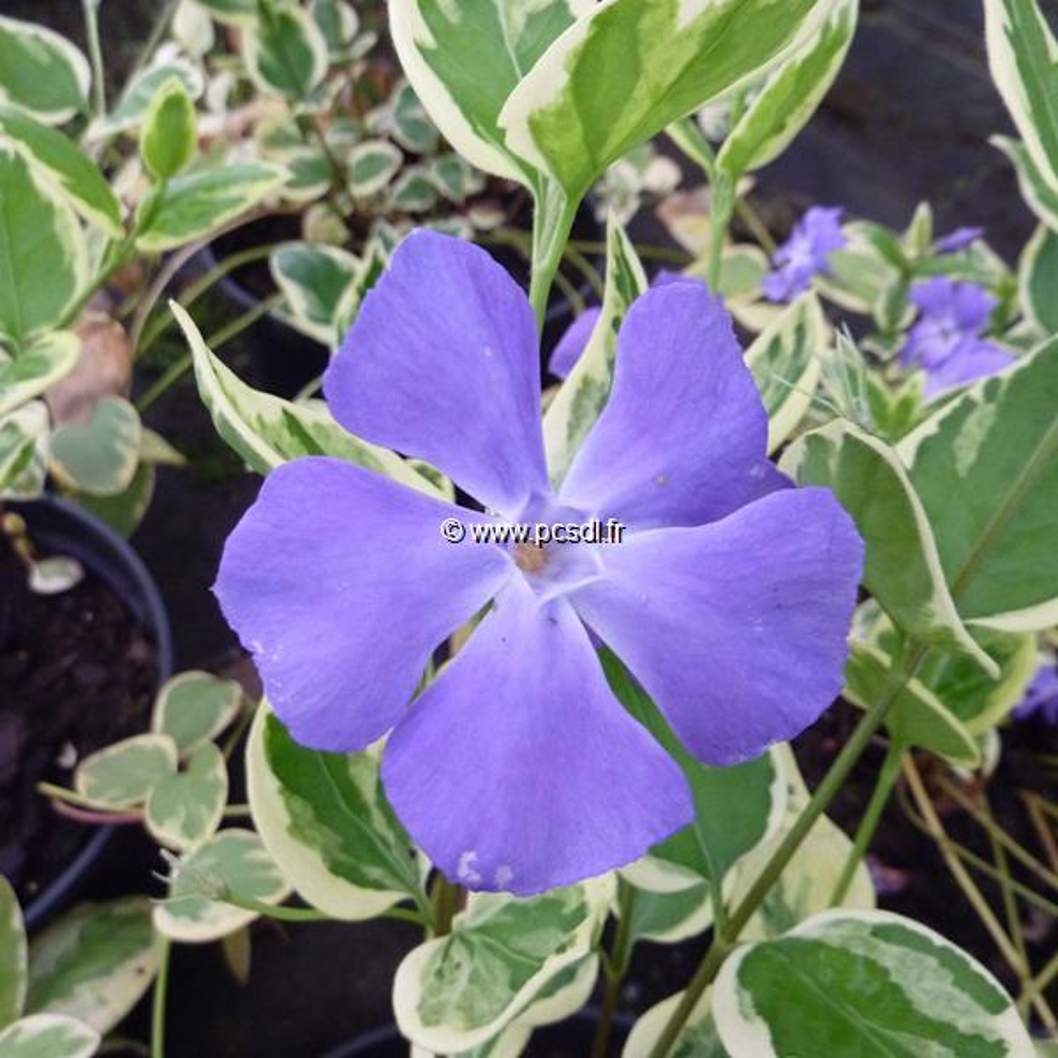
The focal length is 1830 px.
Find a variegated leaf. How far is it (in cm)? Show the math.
Pixel: (279, 422)
Opposite edges: (170, 305), (438, 492)
Size in the image = √((438 - 170)² + (492 - 305)²) = 327 px
Real size ≈ 2.5 cm
Depth = focal length × real size / size in the image = 1830 × 2.5 / 327 = 14.0 cm
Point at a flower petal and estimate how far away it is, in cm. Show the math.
Pixel: (528, 760)
Opposite edges: (461, 655), (602, 870)
Size in the image = √((602 - 461)² + (870 - 655)²) = 257 px
Real size ≈ 1.8 cm
Depth = focal length × real size / size in the image = 1830 × 1.8 / 257 = 12.8 cm
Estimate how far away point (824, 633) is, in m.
0.123
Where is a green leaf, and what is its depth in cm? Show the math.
Pixel: (593, 360)
Opposite edges: (554, 484), (632, 244)
Size in the image = √((632 - 554)² + (484 - 244)²) = 252 px
Real size ≈ 2.1 cm
Depth = focal length × real size / size in the image = 1830 × 2.1 / 252 = 15.2 cm
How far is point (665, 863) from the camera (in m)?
0.166
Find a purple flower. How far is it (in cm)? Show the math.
Pixel: (535, 660)
Opposite edges: (328, 401), (767, 745)
Size in the image = √((767 - 328)² + (745 - 401)²) = 558 px
Real size ≈ 3.9 cm
Depth = focal length × real size / size in the image = 1830 × 3.9 / 558 = 12.8 cm
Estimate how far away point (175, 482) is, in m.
0.320
